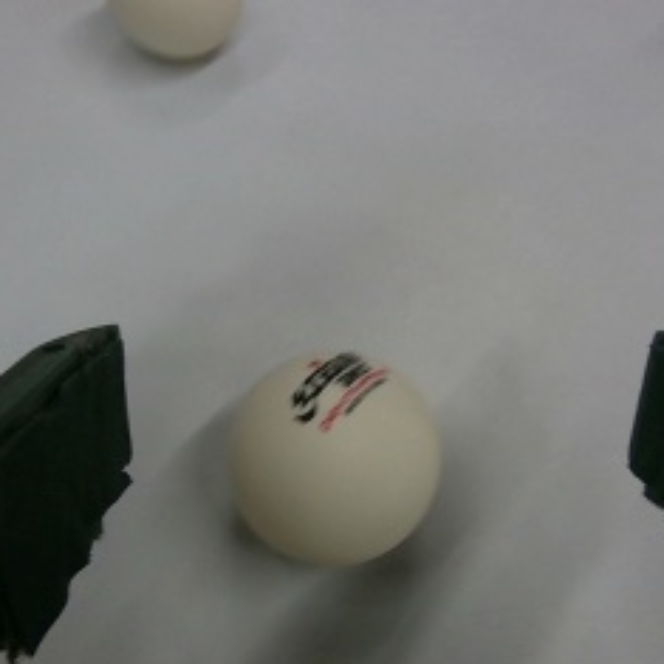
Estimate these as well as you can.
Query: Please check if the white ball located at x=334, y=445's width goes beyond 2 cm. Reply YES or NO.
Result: YES.
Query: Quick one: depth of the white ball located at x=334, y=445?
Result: Its depth is about 10.0 cm.
